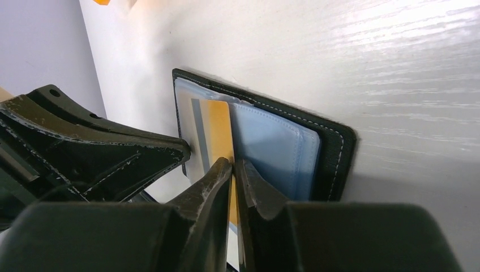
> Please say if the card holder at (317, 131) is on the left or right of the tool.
right
